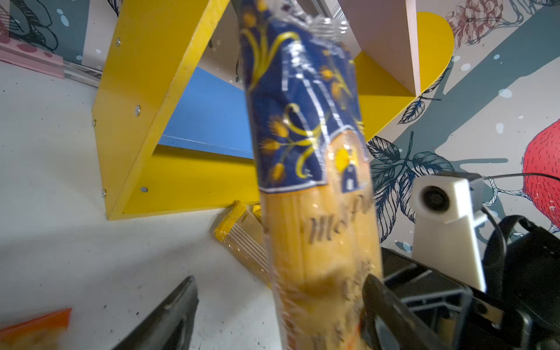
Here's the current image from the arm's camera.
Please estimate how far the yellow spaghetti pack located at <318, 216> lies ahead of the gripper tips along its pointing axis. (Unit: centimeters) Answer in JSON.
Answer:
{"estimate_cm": 0.7}
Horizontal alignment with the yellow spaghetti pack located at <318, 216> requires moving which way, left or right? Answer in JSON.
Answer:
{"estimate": "right"}
